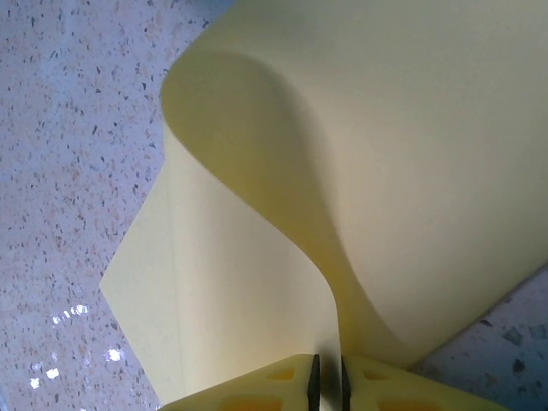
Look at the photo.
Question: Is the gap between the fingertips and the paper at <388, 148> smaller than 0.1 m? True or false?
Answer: true

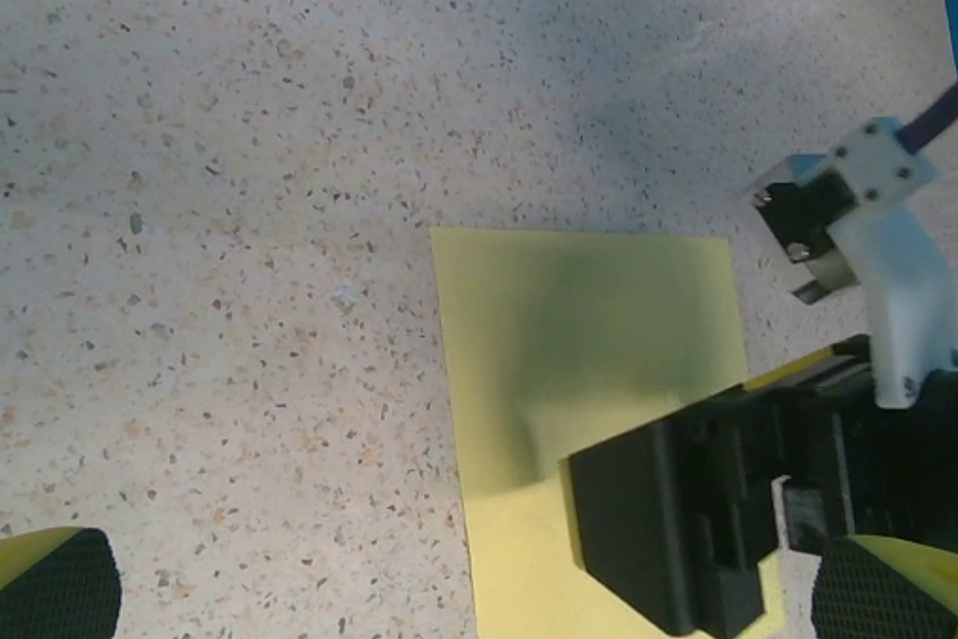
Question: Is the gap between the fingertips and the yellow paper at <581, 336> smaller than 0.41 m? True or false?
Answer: true

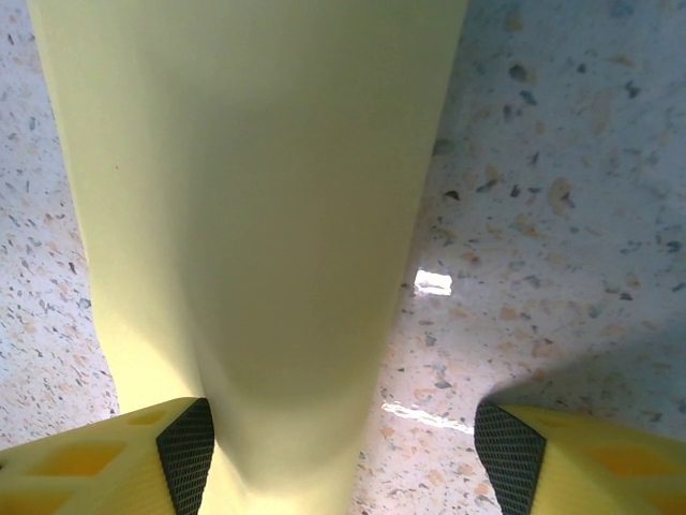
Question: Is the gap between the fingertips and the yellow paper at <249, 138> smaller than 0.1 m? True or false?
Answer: true

